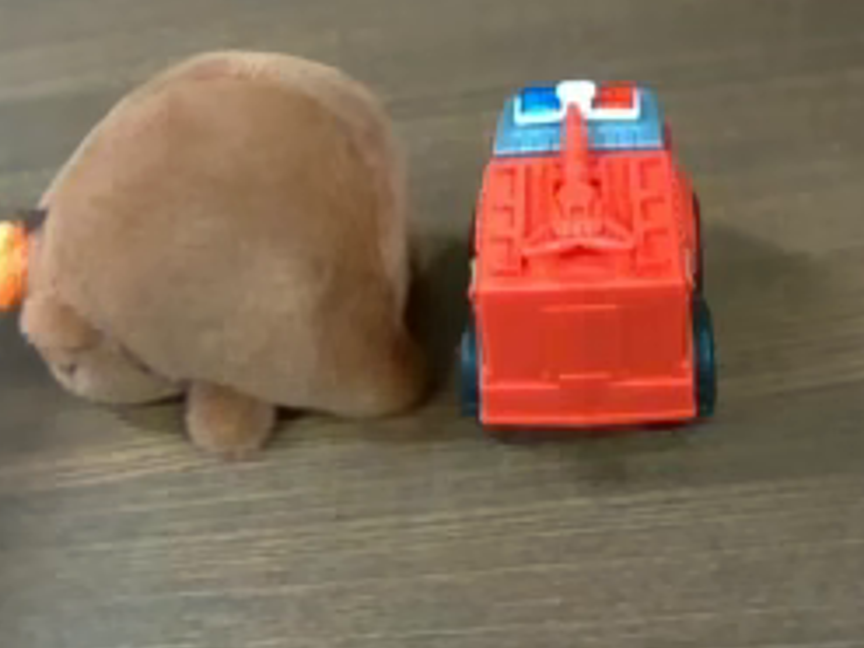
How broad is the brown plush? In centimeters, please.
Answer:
about 9.7 centimetres
